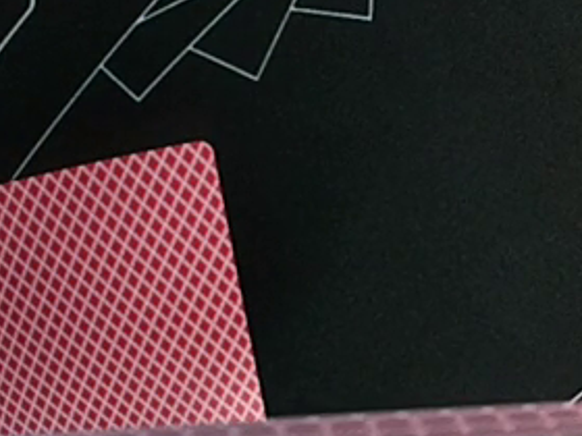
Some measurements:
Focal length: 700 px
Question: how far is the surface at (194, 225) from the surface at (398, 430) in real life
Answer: Around 104 millimeters, point to point.

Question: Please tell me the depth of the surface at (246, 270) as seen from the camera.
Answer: Maybe 158 millimeters.

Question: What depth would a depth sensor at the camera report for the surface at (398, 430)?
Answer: Maybe 56 millimeters.

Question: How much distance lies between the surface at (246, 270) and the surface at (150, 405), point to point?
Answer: 40 millimeters

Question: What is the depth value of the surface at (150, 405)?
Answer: 159 millimeters from the camera.

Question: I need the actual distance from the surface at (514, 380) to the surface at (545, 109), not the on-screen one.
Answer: Roughly 69 millimeters.

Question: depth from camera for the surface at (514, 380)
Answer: Depth: 170 millimeters.

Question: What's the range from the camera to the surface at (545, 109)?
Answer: Somewhere near 159 millimeters.

